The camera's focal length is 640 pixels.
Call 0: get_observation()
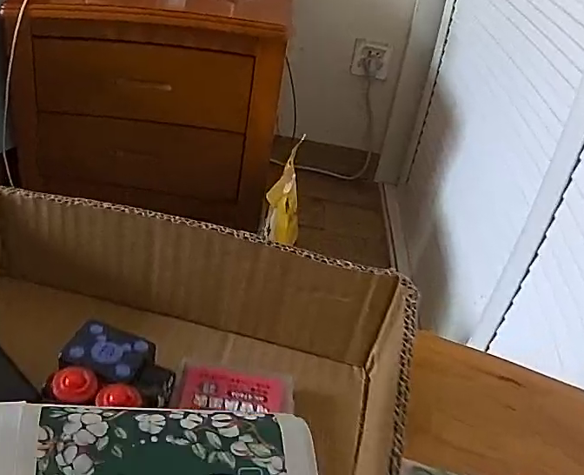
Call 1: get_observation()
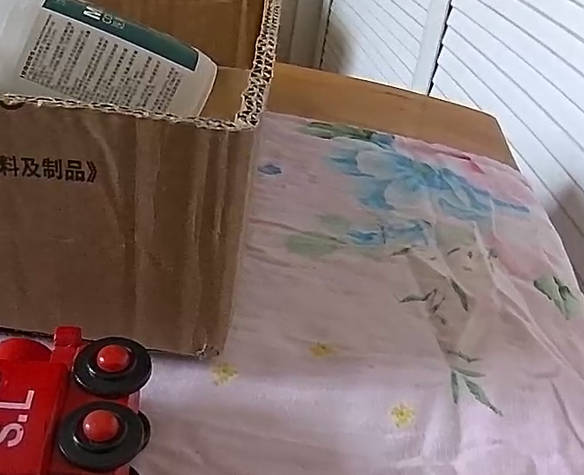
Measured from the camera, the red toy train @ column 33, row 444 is 12.3 cm away.
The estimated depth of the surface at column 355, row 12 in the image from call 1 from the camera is 123.1 cm.
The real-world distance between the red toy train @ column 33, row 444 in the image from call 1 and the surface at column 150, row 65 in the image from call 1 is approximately 13.0 cm.
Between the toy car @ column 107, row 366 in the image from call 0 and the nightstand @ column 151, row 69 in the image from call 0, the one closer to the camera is the toy car.
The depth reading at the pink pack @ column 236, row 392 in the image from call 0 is 28.7 cm.
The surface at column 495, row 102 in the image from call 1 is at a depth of 60.6 cm.
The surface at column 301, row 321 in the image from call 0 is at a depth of 32.5 cm.
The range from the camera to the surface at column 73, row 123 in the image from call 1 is 14.3 cm.
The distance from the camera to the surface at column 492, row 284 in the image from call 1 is 24.8 cm.
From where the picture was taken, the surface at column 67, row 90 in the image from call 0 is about 106.2 cm away.
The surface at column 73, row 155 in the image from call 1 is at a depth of 14.8 cm.
